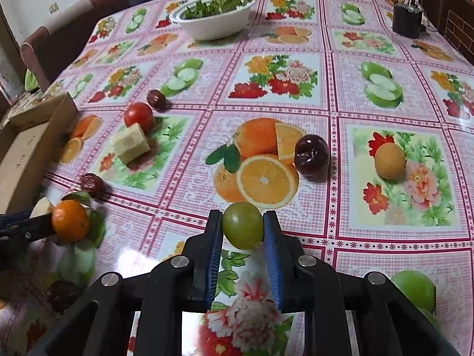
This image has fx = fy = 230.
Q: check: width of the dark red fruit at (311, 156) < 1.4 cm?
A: nope
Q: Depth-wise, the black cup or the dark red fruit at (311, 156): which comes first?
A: the dark red fruit
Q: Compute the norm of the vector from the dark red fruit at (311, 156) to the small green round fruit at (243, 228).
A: 7.1 cm
